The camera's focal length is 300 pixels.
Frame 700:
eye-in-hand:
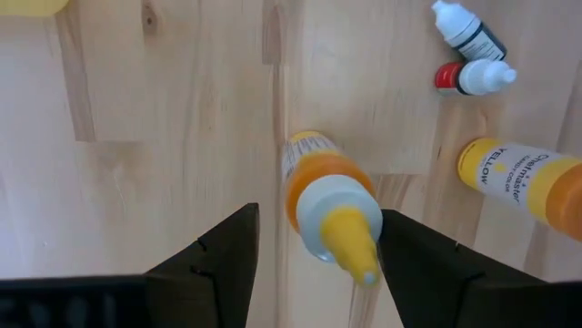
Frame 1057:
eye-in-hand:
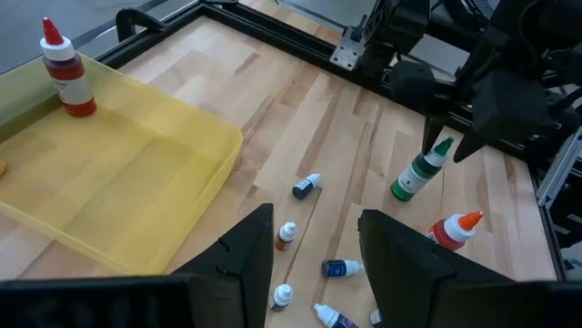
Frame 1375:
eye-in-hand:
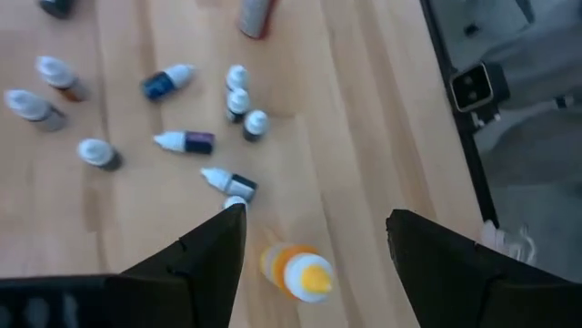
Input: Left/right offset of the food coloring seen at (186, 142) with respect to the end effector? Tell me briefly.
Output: Probably 9.9 cm left.
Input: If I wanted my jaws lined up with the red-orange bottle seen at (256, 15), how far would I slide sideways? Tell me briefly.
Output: Roughly 4.4 cm left for the red-orange bottle seen at (256, 15).
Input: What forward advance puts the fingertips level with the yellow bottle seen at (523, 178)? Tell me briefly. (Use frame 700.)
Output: 3.6 cm.
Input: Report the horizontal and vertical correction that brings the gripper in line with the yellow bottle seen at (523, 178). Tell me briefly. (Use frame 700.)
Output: Shift it 10.2 cm right and 0.1 cm up.
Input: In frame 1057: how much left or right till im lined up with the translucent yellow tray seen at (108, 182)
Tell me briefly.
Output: Looks like 22.4 cm left.
